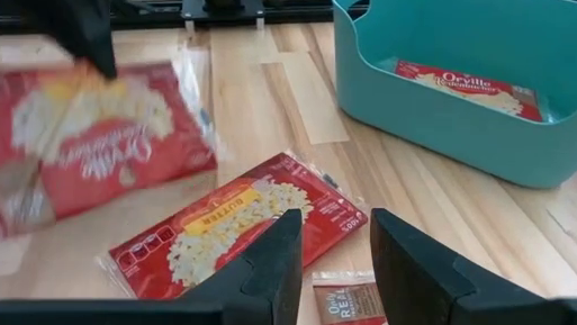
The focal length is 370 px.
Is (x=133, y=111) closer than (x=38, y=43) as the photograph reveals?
Yes

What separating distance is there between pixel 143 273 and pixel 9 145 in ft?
0.434

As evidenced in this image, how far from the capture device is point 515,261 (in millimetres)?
266

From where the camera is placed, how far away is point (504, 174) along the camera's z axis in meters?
0.319

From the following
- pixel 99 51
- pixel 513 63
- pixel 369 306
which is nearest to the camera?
pixel 369 306

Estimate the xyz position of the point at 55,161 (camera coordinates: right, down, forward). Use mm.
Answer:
(-174, -1, 279)

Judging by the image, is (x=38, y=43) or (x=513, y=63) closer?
(x=513, y=63)

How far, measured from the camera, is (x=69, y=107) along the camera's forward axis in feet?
0.911

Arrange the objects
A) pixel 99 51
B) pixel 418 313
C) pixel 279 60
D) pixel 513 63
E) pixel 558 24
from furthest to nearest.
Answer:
pixel 279 60 → pixel 513 63 → pixel 558 24 → pixel 99 51 → pixel 418 313

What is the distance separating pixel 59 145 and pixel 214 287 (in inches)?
10.65

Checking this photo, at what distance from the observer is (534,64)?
1.257 feet

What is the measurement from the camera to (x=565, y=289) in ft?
0.817

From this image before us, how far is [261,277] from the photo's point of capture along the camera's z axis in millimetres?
65

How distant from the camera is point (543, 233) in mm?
285

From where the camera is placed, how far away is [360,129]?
0.384m

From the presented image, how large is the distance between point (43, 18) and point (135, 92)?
0.075m

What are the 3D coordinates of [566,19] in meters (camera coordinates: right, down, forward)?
(0.277, -0.142, 0.345)

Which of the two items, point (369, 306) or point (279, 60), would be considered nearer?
point (369, 306)

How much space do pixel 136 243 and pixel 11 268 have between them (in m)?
0.082

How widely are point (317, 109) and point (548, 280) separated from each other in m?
0.265

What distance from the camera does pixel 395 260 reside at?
8.2cm

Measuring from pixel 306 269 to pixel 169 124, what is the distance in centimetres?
16.6

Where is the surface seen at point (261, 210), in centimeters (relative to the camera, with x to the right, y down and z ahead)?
(-2.1, 3.9, 29.7)
